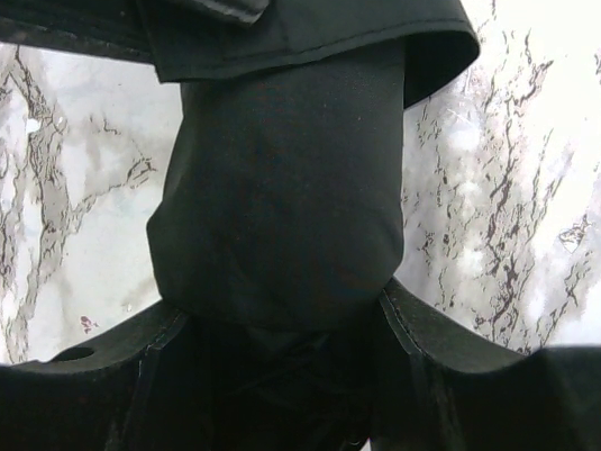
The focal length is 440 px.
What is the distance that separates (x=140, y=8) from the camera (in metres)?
0.076

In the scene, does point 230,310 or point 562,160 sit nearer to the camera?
point 230,310

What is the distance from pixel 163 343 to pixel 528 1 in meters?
0.137

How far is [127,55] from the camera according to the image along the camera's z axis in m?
0.082

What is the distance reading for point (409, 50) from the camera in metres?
0.121

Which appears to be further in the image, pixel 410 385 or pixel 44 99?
pixel 44 99

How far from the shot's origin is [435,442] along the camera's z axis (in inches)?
2.40

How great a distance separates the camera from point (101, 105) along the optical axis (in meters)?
0.169

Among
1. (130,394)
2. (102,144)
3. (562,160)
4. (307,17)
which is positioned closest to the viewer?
(130,394)

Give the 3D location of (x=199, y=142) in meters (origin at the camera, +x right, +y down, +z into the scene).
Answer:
(-0.022, -0.018, 0.095)

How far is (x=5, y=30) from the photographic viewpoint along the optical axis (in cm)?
6.5

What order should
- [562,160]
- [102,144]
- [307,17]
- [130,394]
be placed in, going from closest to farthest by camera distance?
[130,394] < [307,17] < [562,160] < [102,144]

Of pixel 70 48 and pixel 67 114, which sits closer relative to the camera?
pixel 70 48

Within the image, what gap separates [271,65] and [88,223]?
0.124 meters

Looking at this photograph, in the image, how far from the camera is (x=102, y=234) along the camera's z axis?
17.7 cm

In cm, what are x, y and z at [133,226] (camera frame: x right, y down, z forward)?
(-6.5, 0.0, 17.3)

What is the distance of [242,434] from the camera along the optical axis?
4.19 inches

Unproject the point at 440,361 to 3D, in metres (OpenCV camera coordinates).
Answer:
(0.021, 0.020, 0.064)

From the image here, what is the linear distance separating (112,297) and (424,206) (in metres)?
0.127

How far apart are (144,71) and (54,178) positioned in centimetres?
5.8

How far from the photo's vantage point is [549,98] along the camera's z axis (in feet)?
0.427

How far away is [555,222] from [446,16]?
7.8 centimetres
